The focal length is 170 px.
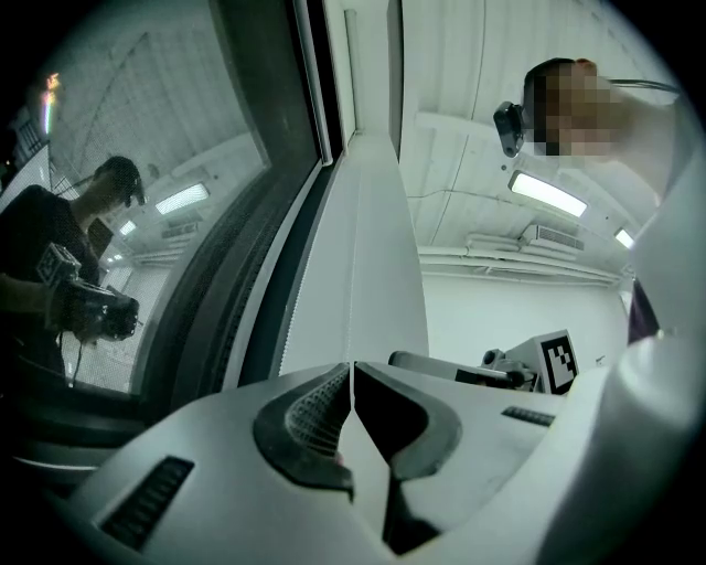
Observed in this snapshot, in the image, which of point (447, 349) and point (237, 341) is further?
point (447, 349)

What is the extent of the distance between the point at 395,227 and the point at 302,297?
0.866 ft

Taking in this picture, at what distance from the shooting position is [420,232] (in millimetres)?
2082

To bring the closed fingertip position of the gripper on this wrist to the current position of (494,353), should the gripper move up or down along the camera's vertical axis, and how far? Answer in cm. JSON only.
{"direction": "down", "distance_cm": 3.5}

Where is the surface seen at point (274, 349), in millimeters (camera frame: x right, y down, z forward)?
(-112, 96, 214)

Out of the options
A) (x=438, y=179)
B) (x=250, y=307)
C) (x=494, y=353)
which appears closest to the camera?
(x=494, y=353)

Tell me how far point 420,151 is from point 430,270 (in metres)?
1.435

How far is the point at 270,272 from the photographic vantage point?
25.9cm

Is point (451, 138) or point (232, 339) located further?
point (451, 138)

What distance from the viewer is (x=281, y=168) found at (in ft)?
0.988

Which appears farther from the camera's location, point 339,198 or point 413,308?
point 339,198

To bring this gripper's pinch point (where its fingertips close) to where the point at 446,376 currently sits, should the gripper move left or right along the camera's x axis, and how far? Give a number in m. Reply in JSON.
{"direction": "right", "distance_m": 0.070}

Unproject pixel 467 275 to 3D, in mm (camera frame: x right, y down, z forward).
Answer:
(1546, -87, 1999)

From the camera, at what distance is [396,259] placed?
0.331m

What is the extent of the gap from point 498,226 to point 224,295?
8.975 feet

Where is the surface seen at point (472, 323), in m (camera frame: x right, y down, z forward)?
(1.545, 0.546, 1.848)

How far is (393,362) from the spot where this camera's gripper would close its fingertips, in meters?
0.052

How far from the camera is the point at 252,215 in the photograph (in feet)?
0.787

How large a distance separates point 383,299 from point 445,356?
1.996 meters

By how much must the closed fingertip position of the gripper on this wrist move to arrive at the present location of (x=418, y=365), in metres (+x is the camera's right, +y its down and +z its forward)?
(0.050, 0.022, 0.024)

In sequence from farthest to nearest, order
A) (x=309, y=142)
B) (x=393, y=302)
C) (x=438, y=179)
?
1. (x=438, y=179)
2. (x=309, y=142)
3. (x=393, y=302)

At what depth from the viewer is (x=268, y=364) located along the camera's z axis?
0.202 m

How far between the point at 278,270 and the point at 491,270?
8.861ft

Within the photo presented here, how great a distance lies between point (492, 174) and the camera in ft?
4.068

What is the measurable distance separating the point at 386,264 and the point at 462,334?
2.102 m

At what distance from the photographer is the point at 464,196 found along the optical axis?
1.533 m

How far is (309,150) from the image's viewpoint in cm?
40.1
